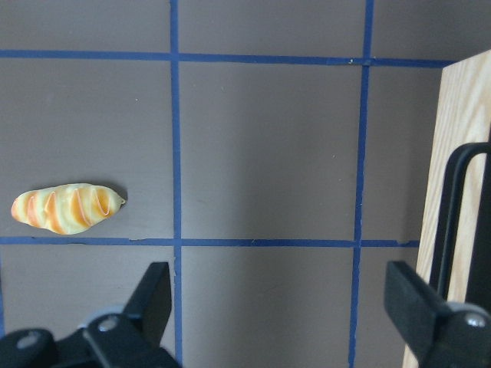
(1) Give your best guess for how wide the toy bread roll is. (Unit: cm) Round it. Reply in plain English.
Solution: The toy bread roll measures 6 cm across.
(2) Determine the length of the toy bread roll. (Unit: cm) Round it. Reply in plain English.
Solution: The length of the toy bread roll is about 13 cm.
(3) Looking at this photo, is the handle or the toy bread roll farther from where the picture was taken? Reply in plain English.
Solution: Between the handle and the toy bread roll, the greater distance from the camera belongs to the toy bread roll.
